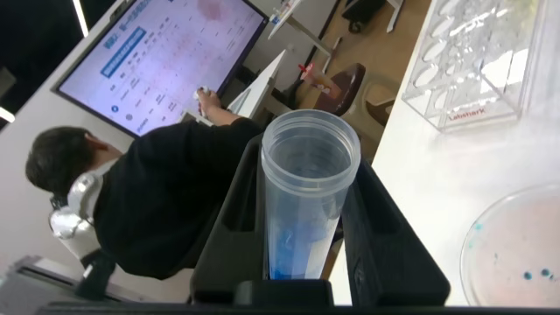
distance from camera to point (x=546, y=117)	0.242 meters
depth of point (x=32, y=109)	2.405 meters
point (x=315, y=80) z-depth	1.218 meters
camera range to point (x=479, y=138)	0.284 meters
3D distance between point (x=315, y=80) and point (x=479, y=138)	0.985 meters
